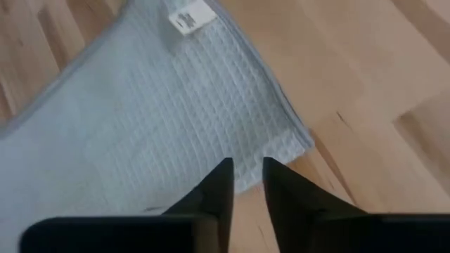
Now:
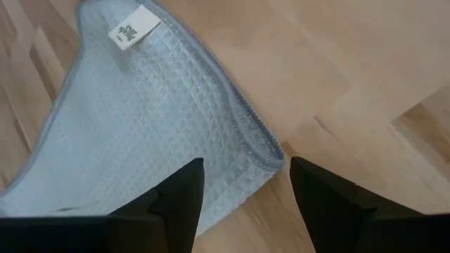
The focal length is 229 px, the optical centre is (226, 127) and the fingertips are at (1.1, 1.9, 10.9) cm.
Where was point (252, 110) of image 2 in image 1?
[286, 101]
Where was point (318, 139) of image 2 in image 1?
[338, 129]
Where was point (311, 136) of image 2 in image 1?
[332, 127]
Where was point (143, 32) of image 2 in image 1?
[201, 23]
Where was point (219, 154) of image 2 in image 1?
[259, 131]
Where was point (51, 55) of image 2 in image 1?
[70, 23]
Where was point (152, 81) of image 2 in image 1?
[195, 64]
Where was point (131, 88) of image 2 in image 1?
[169, 67]
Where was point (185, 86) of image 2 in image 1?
[230, 74]
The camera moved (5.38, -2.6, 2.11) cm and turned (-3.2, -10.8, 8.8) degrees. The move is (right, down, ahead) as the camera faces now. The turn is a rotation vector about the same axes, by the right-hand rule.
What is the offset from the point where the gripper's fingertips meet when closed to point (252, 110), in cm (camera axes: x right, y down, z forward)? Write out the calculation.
Match in image 1: (286, 101)
Lens distortion: small
Without the rotation = (286, 101) rotated by (3.2, 10.8, -8.8) degrees = (330, 73)
Shift in x = 330 - 252 = 78 px
Pixels from centre = 330 - 226 = 104 px
Depth = (focal length * move right - pixels from centre * move ahead) / shift = (229 * 5.38 - 104 * 2.11) / 78 = (1232.02 - 219.44) / 78 = 1012.58 / 78 = 13.0 cm
Right of the camera = (x - centre x) * depth / focal length = (252 - 226) * 13.0 / 229 = 1.5 cm
Down from the camera = (y - centre y) * depth / focal length = (110 - 127) * 13.0 / 229 = -1.0 cm
Offset = (right, down, depth) - fingertips = (1.5, -1.0, 13.0) - (1.1, 1.9, 10.9) = (0.4, -2.9, 2.1) cm
Would the fingertips close on that exact spot? no
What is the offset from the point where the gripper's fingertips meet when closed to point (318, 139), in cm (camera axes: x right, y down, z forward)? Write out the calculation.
Match in image 1: (338, 129)
Lens distortion: small
Without the rotation = (338, 129) rotated by (3.2, 10.8, -8.8) degrees = (396, 93)
Shift in x = 396 - 318 = 78 px
Pixels from centre = 396 - 226 = 170 px
Depth = (focal length * move right - pixels from centre * move ahead) / shift = (229 * 5.38 - 170 * 2.11) / 78 = (1232.02 - 358.7) / 78 = 873.32 / 78 = 11.2 cm
Right of the camera = (x - centre x) * depth / focal length = (318 - 226) * 11.2 / 229 = 4.5 cm
Down from the camera = (y - centre y) * depth / focal length = (139 - 127) * 11.2 / 229 = 0.6 cm
Offset = (right, down, depth) - fingertips = (4.5, 0.6, 11.2) - (1.1, 1.9, 10.9) = (3.4, -1.3, 0.3) cm
Would the fingertips close on that exact spot? maybe
